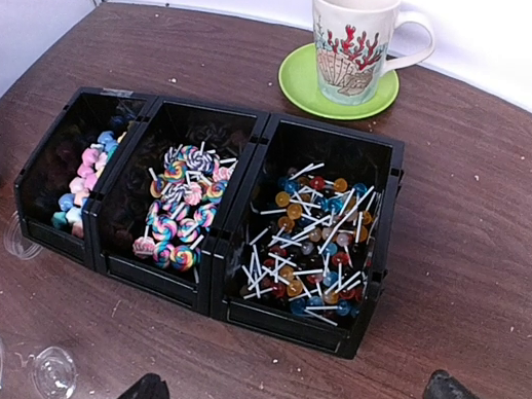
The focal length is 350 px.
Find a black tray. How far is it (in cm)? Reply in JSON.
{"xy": [358, 156], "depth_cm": 30.8}
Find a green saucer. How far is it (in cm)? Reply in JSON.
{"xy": [297, 76], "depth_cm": 42.8}
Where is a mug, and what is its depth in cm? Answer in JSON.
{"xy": [358, 17], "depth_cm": 28.7}
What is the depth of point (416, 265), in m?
0.316
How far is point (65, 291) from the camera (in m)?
0.310
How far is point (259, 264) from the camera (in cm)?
29.9
